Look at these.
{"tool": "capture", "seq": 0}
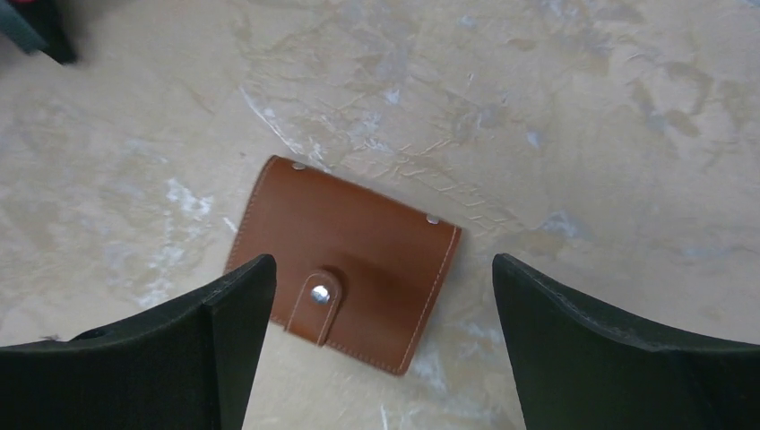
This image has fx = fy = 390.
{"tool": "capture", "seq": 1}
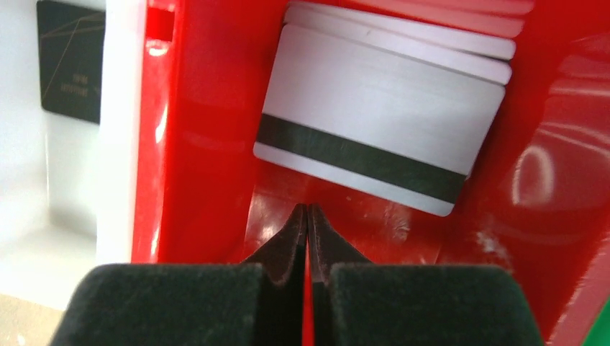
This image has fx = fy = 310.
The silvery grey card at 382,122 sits 12.7 cm from the camera.
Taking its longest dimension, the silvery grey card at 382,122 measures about 8.9 cm.
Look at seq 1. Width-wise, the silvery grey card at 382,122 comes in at 5.6 cm.
